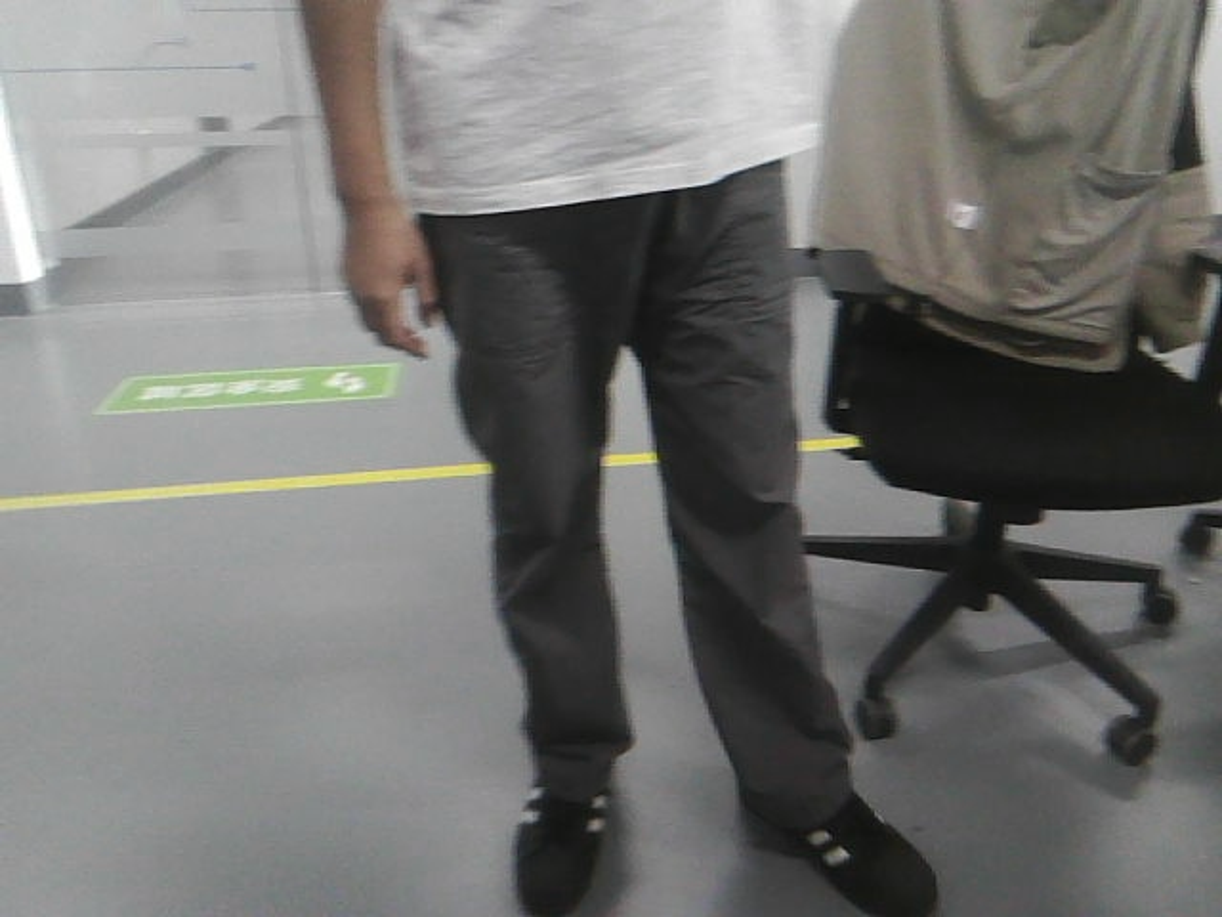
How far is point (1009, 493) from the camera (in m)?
1.15
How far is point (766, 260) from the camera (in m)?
0.88
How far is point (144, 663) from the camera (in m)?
1.53
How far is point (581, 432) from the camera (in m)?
0.95
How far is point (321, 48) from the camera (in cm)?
80.2
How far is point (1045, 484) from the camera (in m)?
1.13
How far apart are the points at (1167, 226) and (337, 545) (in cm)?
154.1
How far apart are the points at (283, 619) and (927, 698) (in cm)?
109.4
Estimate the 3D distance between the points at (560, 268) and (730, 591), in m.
0.41
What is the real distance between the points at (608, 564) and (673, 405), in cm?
25.4
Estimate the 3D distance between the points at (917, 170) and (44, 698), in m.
1.59
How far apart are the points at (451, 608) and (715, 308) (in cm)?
93.8
